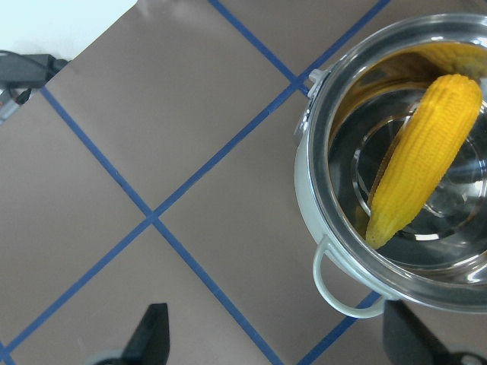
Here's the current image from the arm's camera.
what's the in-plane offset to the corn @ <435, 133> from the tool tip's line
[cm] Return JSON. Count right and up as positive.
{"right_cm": 15.9, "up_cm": 8.6}
